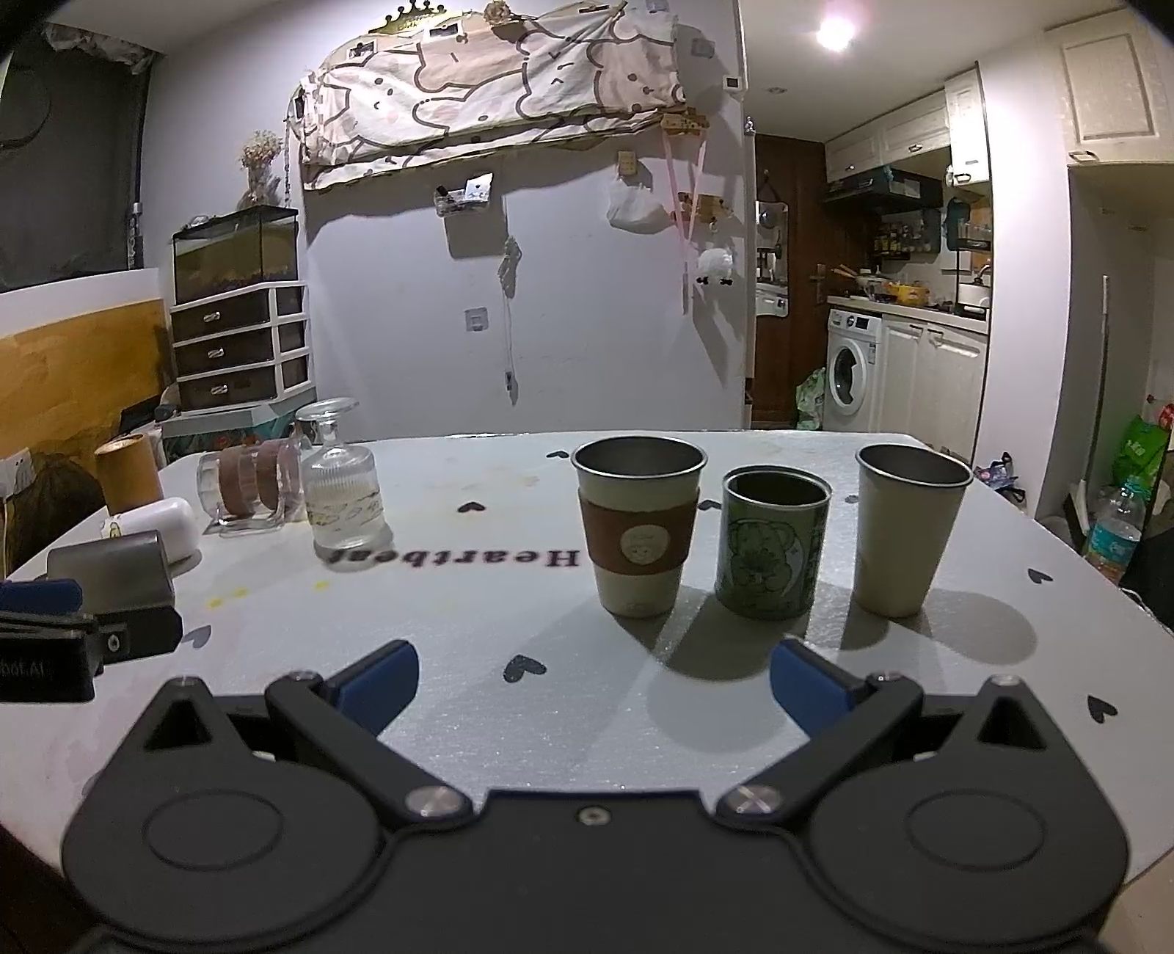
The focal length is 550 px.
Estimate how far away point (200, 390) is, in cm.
105.8
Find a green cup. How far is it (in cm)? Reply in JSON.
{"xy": [772, 508], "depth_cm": 31.1}
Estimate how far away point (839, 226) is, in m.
2.877
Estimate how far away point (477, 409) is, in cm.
132.8
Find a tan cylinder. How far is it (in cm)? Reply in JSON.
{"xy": [136, 478], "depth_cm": 39.3}
